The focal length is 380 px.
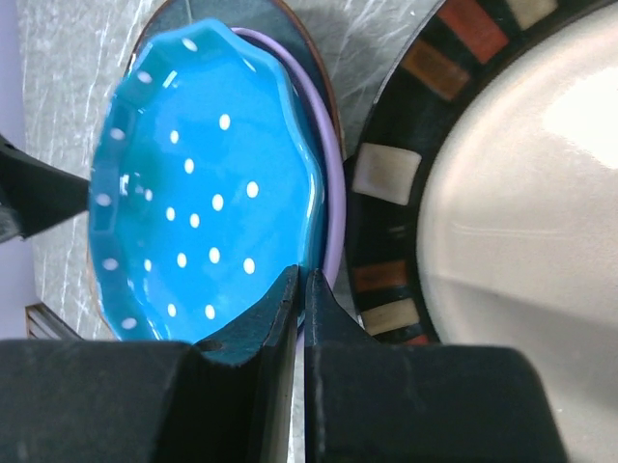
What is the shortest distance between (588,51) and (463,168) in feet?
0.20

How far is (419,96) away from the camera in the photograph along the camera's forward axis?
15.1 centimetres

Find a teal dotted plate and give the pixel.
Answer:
(203,193)

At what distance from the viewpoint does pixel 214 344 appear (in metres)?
0.07

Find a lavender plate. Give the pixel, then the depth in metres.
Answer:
(334, 222), 0.144 metres

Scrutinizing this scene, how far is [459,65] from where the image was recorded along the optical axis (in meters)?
0.14

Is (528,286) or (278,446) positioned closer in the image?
(278,446)

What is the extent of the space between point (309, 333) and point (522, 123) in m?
0.13

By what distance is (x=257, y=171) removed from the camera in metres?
0.18

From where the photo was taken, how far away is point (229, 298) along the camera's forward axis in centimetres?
19.7

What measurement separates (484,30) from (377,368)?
0.482ft

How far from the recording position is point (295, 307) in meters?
0.11

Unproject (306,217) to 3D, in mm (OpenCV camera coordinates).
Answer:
(-4, -5, 143)

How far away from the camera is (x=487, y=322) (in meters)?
0.15

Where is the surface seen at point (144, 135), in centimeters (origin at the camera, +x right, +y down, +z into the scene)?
(-11.1, -6.1, 24.3)

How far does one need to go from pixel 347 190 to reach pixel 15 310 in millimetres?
760

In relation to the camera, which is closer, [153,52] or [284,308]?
[284,308]

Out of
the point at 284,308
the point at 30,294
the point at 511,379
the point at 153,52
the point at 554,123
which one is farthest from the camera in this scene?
the point at 30,294

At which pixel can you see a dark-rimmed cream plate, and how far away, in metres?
(512, 193), 0.155 metres

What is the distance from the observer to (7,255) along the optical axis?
63.3 cm
